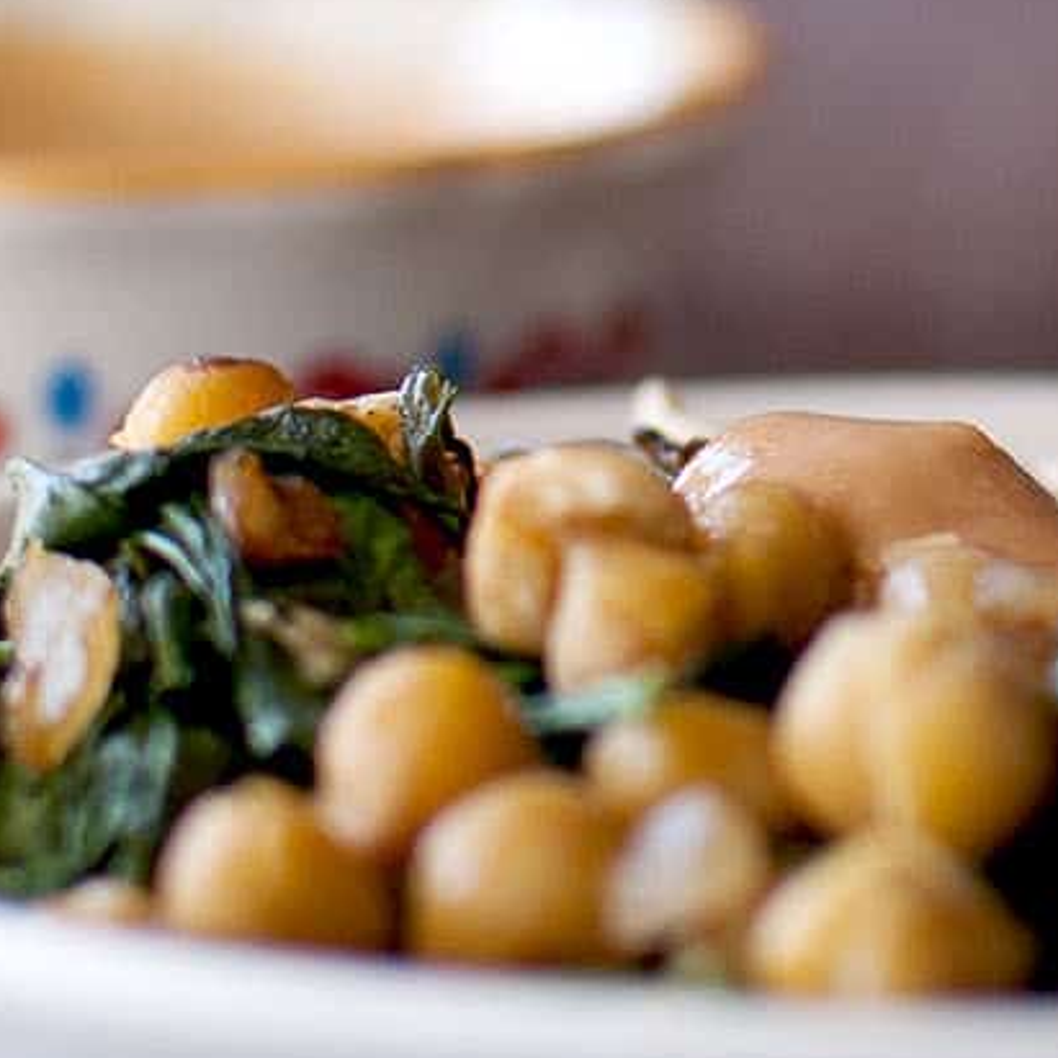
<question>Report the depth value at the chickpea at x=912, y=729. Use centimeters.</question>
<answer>Depth: 36.6 centimeters.</answer>
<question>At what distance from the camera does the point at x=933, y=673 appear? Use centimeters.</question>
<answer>Depth: 36.7 centimeters.</answer>
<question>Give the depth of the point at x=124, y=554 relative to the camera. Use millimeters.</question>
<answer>The point at x=124, y=554 sits about 404 millimeters away.</answer>
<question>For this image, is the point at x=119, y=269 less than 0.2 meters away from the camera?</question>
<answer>no</answer>
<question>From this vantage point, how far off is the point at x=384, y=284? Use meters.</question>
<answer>It's 0.512 meters away.</answer>
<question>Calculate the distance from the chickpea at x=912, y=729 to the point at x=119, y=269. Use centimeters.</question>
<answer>I'd say 15.0 centimeters.</answer>
